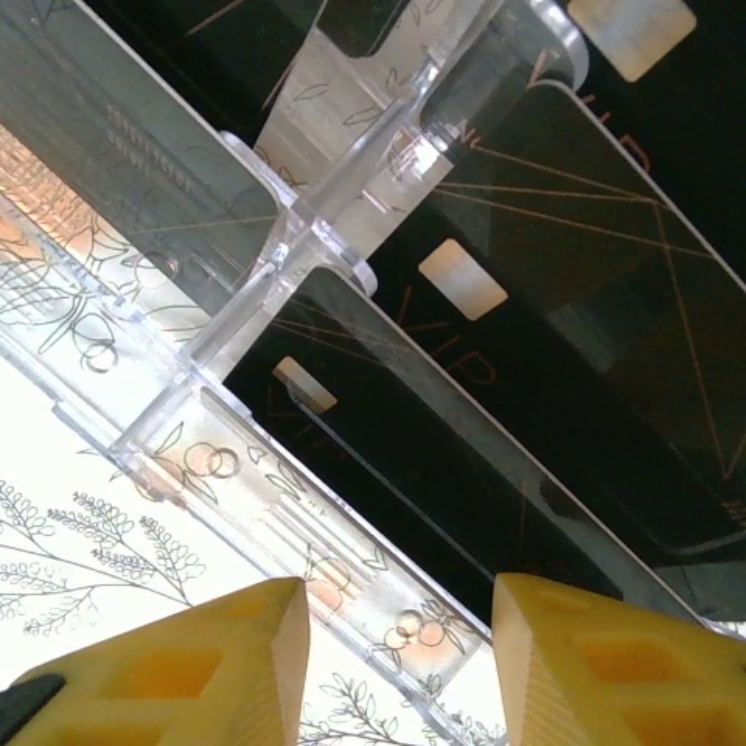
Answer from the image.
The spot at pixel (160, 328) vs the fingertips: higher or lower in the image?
higher
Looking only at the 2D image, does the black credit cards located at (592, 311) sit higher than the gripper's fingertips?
yes
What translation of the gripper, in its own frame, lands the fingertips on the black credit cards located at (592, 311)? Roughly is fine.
right: 23 mm, up: 47 mm, forward: 1 mm
